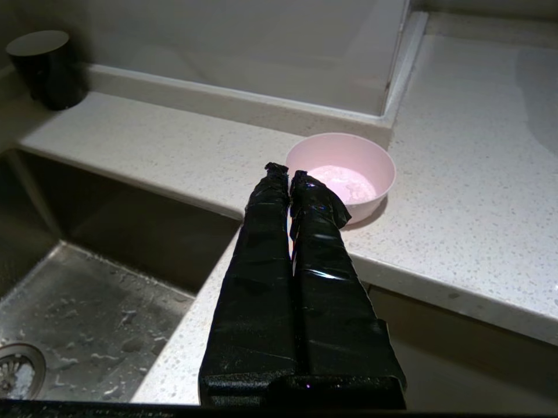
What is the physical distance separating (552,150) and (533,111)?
3.49 inches

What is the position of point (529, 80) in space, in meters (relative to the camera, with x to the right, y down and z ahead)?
(0.399, -0.206, 0.640)

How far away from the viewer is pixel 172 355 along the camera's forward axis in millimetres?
326

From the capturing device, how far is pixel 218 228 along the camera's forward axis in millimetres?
474

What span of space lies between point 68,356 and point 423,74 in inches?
28.48

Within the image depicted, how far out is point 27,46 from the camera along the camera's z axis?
0.55 m

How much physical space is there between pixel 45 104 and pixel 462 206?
0.62 metres

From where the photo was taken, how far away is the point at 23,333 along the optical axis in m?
0.55

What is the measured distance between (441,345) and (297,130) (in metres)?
0.32

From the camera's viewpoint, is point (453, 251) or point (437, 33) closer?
point (453, 251)

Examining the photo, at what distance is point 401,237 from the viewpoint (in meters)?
0.43

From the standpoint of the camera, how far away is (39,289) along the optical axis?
59.5 centimetres

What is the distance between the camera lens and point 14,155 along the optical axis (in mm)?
537

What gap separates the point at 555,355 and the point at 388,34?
0.36 metres

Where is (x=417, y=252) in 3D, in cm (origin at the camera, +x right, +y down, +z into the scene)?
(14.5, 4.6, 41.3)

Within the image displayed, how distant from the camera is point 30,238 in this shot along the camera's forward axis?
0.60 m

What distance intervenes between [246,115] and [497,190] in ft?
1.07

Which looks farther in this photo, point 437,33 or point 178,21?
point 437,33

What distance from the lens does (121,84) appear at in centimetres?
56.3

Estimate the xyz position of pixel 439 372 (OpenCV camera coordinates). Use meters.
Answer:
(0.191, 0.196, 0.467)
